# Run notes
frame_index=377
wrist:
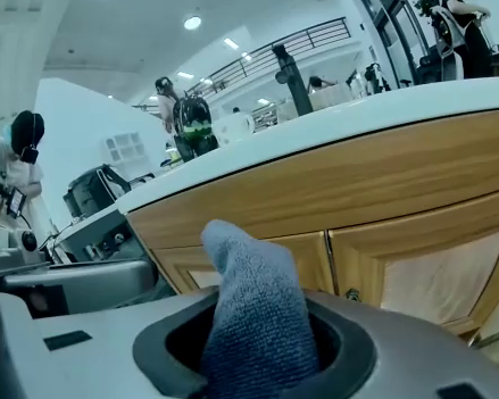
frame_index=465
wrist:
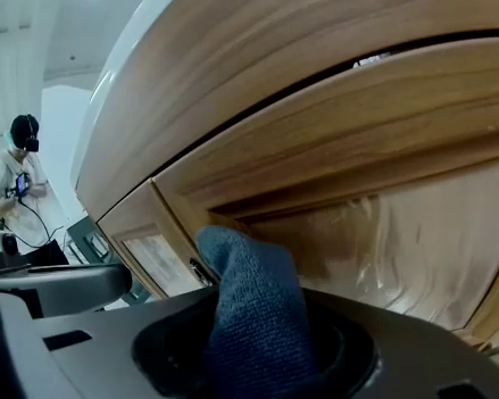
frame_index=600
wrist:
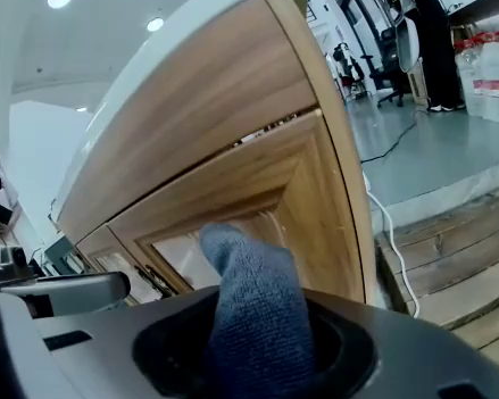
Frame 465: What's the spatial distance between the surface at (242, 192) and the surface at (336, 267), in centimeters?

7.5 cm

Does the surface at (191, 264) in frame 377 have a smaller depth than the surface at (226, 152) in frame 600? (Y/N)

N

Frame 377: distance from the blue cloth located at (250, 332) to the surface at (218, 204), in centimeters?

13.0 cm

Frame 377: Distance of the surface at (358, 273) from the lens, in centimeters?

14.7 cm

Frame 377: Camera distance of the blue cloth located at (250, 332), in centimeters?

5.4 cm

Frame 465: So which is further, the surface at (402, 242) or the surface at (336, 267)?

the surface at (336, 267)

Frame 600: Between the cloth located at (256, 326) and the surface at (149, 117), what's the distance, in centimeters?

14.5 cm

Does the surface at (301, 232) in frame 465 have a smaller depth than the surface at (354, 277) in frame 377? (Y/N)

Y

